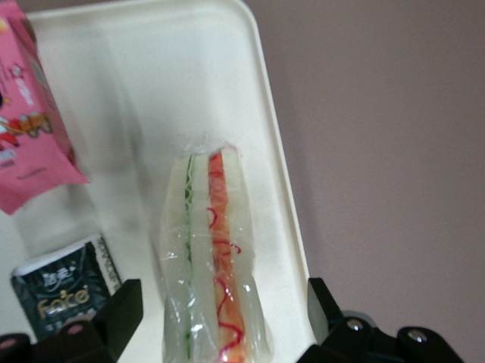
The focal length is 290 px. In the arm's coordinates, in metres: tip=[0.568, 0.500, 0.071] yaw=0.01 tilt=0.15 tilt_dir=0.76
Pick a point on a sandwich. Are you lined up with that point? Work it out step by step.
Sandwich: at (212, 257)
Where the gripper would land: (227, 281)
Gap right in the image ~ -0.008 m
Gap up in the image ~ 0.014 m
Image right, in the arm's axes = (cos(yaw), sin(yaw)) = (cos(0.01), sin(0.01)) = (1.000, 0.010)
Image up, in the arm's axes = (-sin(yaw), cos(yaw)) = (-0.010, 1.000)
Move = gap right * image right + gap up * image up = -0.008 * (1.000, 0.010) + 0.014 * (-0.010, 1.000) = (-0.008, 0.014) m
Target = tip + move = (0.568, 0.500) + (-0.008, 0.014) = (0.560, 0.514) m
Length of the move = sqrt((-0.008)**2 + 0.014**2) = 0.016 m
Lined up (within 0.02 m)? 0.016 < 0.02, so yes
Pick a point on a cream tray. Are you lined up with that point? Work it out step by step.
Cream tray: at (151, 75)
Where the gripper would land: (227, 281)
Gap right in the image ~ -0.051 m
Gap up in the image ~ 0.132 m
Image right, in the arm's axes = (cos(yaw), sin(yaw)) = (cos(0.01), sin(0.01)) = (1.000, 0.010)
Image up, in the arm's axes = (-sin(yaw), cos(yaw)) = (-0.010, 1.000)
Move = gap right * image right + gap up * image up = -0.051 * (1.000, 0.010) + 0.132 * (-0.010, 1.000) = (-0.052, 0.131) m
Target = tip + move = (0.568, 0.500) + (-0.052, 0.131) = (0.516, 0.631) m
Length of the move = sqrt((-0.052)**2 + 0.131**2) = 0.141 m
Lined up (within 0.02 m)? 0.141 >= 0.02, so no
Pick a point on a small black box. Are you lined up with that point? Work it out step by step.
Small black box: at (57, 295)
Where the gripper would land: (227, 281)
Gap right in the image ~ -0.108 m
Gap up in the image ~ -0.019 m
Image right, in the arm's axes = (cos(yaw), sin(yaw)) = (cos(0.01), sin(0.01)) = (1.000, 0.010)
Image up, in the arm's axes = (-sin(yaw), cos(yaw)) = (-0.010, 1.000)
Move = gap right * image right + gap up * image up = -0.108 * (1.000, 0.010) + (-0.019) * (-0.010, 1.000) = (-0.108, -0.020) m
Target = tip + move = (0.568, 0.500) + (-0.108, -0.020) = (0.460, 0.480) m
Length of the move = sqrt((-0.108)**2 + (-0.020)**2) = 0.110 m
Lined up (within 0.02 m)? 0.110 >= 0.02, so no
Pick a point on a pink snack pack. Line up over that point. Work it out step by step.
Pink snack pack: at (30, 121)
Where the gripper would land: (227, 281)
Gap right in the image ~ -0.116 m
Gap up in the image ~ 0.091 m
Image right, in the arm's axes = (cos(yaw), sin(yaw)) = (cos(0.01), sin(0.01)) = (1.000, 0.010)
Image up, in the arm's axes = (-sin(yaw), cos(yaw)) = (-0.010, 1.000)
Move = gap right * image right + gap up * image up = -0.116 * (1.000, 0.010) + 0.091 * (-0.010, 1.000) = (-0.117, 0.090) m
Target = tip + move = (0.568, 0.500) + (-0.117, 0.090) = (0.451, 0.590) m
Length of the move = sqrt((-0.117)**2 + 0.090**2) = 0.148 m
Lined up before moving (within 0.02 m)? 0.148 >= 0.02, so no
